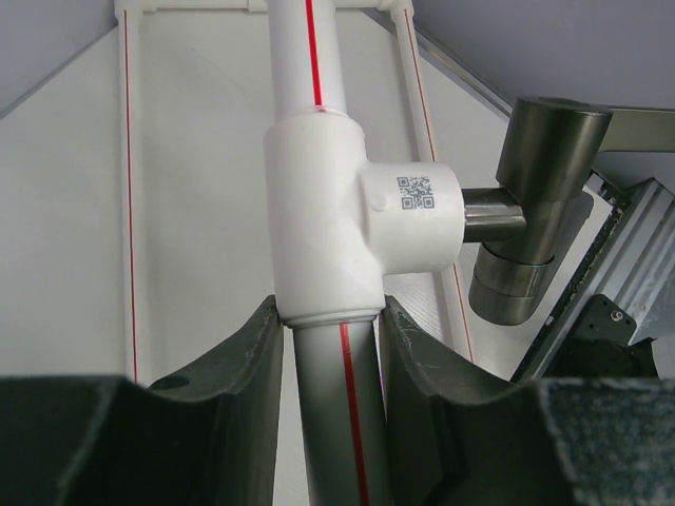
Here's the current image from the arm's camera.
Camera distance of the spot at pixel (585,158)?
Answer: Around 5.5 in.
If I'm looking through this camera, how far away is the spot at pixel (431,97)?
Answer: About 24.2 in from the camera.
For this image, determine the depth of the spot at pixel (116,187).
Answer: Looks like 20.4 in.
